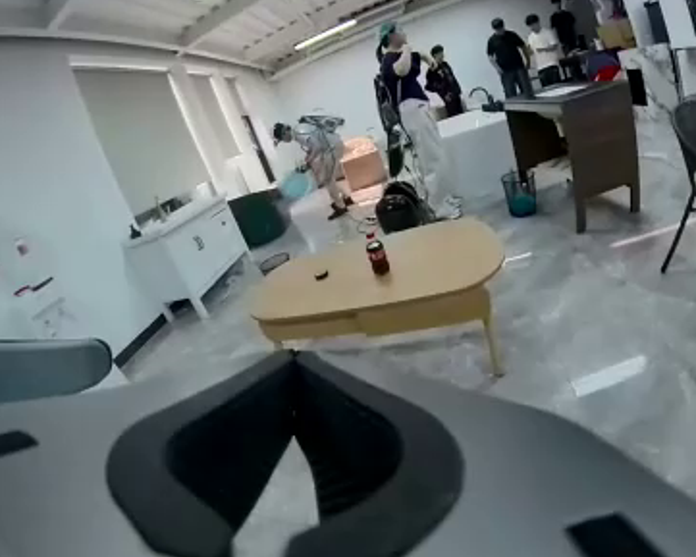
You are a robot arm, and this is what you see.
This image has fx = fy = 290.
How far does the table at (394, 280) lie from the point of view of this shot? ~101 cm.
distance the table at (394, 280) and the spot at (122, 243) ~226 cm.
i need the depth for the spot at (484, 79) ~436 cm.
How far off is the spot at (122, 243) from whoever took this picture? ~199 cm.
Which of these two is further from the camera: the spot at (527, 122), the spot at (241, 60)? The spot at (241, 60).
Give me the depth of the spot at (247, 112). ~447 cm.
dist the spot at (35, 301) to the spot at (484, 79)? ~656 cm.
